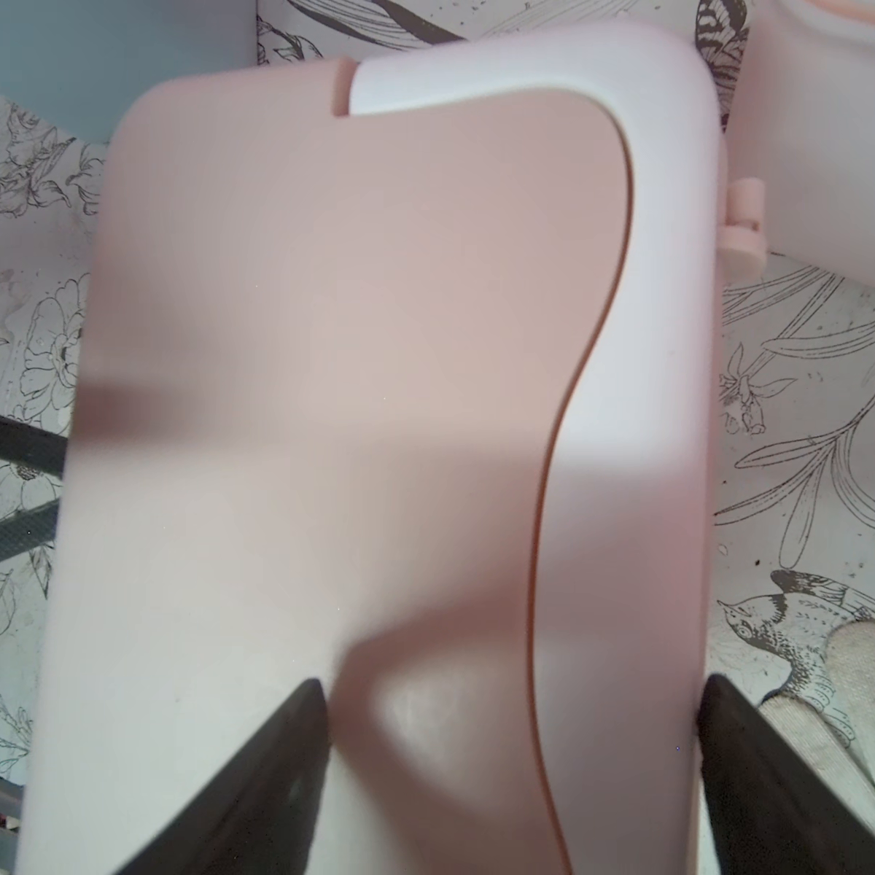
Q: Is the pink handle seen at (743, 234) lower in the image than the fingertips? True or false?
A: false
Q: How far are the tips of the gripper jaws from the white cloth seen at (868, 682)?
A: 18.6 cm
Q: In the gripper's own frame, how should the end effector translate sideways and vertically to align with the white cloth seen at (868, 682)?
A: right: 14.5 cm / down: 8.9 cm
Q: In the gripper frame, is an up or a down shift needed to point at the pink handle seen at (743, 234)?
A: up
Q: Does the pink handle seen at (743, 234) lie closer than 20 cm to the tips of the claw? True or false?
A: true
